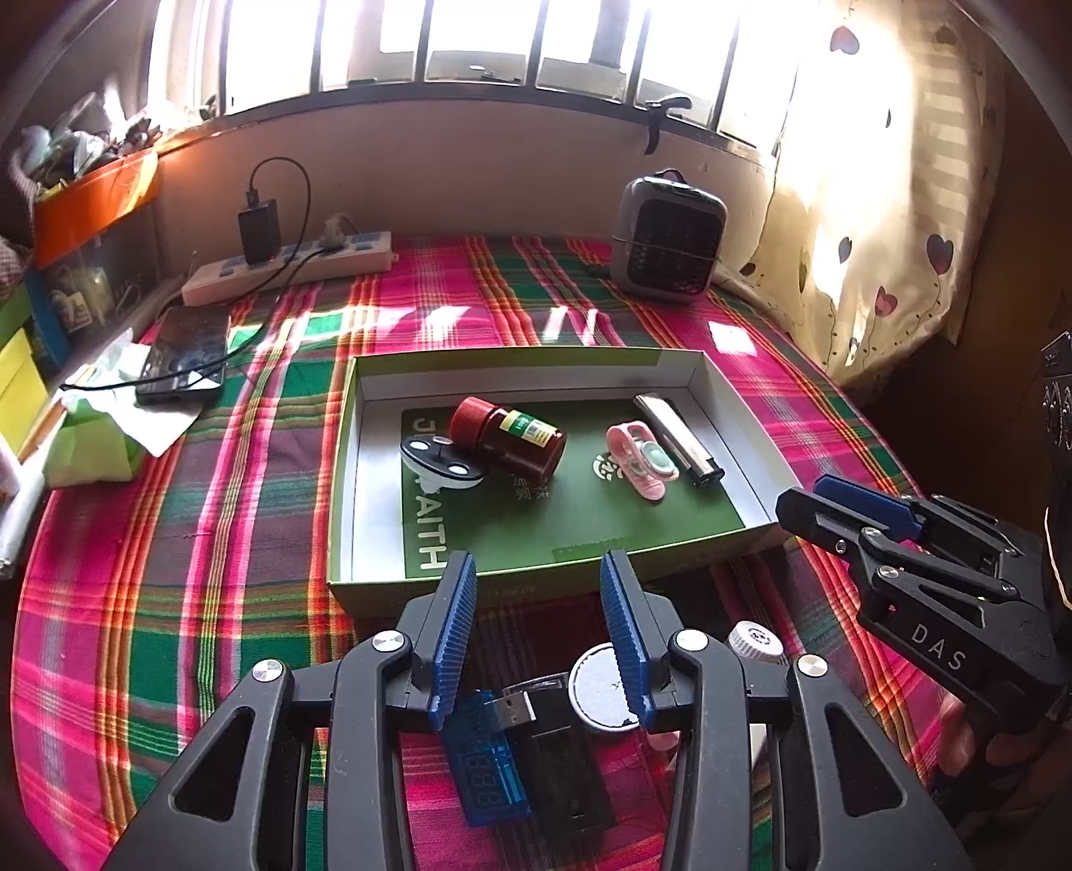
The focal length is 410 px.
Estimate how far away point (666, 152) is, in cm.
45.5
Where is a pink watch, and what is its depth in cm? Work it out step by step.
Pixel: (637, 461)
Edge pixels: (617, 425), (665, 493)
Size in the image = √((665 - 617)² + (493 - 425)²) = 83 px
Real size ≈ 4.8 cm
Depth = focal length · real size / size in the image = 410 · 4.8 / 83 = 23.7 cm
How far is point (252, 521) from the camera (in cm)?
18.1
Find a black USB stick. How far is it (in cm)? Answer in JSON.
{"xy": [559, 757], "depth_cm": 11.6}
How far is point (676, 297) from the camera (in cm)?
41.6
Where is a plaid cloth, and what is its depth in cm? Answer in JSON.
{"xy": [222, 508], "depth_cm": 18.2}
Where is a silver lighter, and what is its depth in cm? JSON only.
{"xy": [677, 439], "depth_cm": 24.8}
